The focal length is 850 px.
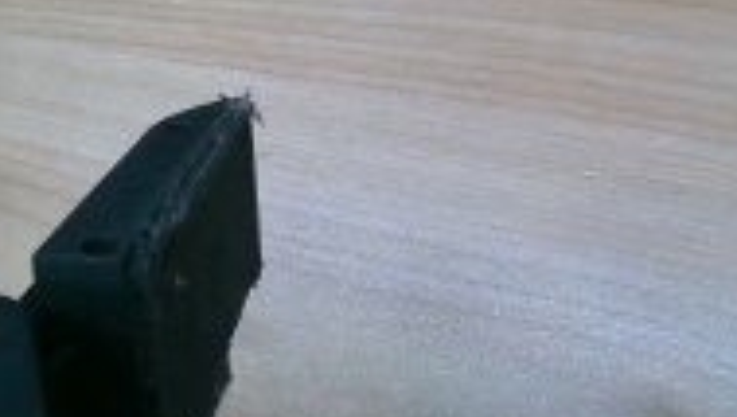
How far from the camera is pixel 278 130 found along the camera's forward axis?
153mm

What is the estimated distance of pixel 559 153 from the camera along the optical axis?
14.4cm

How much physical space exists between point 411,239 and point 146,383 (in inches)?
2.86

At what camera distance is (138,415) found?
0.072 meters

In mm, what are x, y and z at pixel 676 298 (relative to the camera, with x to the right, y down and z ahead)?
(47, 14, 128)

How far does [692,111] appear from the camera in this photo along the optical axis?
146 millimetres

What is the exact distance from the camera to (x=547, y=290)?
0.431 ft

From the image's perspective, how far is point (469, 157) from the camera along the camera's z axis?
0.478 ft

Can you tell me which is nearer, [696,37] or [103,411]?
[103,411]

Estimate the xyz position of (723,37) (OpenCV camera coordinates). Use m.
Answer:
(0.068, -0.033, 0.154)

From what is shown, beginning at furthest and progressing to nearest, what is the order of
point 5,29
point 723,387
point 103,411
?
point 5,29, point 723,387, point 103,411

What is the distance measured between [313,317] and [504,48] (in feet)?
0.206

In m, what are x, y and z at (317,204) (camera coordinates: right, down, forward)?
(-0.008, -0.001, 0.144)

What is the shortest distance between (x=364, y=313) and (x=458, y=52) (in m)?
0.055

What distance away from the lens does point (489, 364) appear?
12.6 centimetres

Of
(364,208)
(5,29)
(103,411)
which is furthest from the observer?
(5,29)

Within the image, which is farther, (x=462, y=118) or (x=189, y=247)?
(x=462, y=118)

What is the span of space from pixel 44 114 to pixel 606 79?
0.340 ft

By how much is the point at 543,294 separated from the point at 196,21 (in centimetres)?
8.8

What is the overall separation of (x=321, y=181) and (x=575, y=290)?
0.151 feet

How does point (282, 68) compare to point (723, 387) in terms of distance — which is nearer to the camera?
point (723, 387)

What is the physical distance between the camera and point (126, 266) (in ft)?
0.224

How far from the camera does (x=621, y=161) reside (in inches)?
5.59
